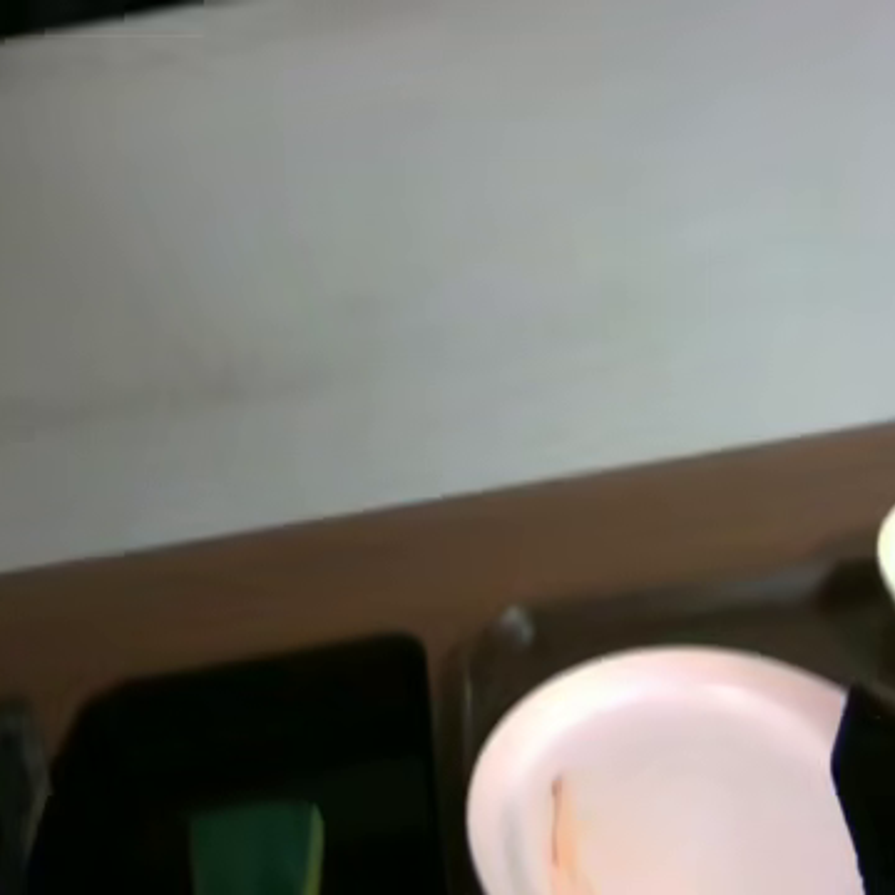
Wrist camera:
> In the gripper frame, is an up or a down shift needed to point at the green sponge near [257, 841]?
In the tool frame, the vertical direction toward the green sponge near [257, 841] is down.
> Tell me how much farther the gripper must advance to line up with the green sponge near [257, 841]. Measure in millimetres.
157 millimetres from the fingertips.
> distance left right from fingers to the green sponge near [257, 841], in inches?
3.1 inches to the left to line up with the green sponge near [257, 841].
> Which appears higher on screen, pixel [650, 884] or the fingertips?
The fingertips are higher in the picture.
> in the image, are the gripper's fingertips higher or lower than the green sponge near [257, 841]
The gripper's fingertips are higher in the image.
